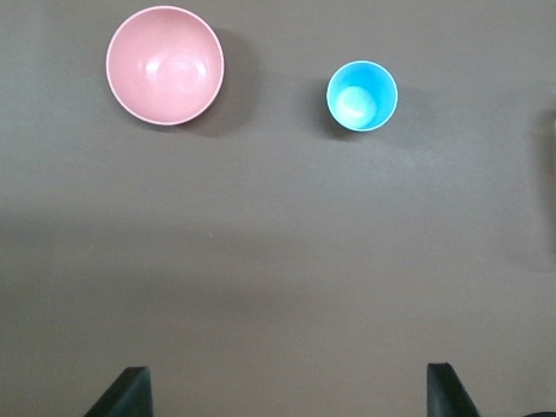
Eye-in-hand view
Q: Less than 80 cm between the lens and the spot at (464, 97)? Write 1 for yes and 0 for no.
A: 1
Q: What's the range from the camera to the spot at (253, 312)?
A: 60.5 cm
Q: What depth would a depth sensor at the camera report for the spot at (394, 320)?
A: 59.0 cm
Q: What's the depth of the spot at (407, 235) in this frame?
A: 58.3 cm
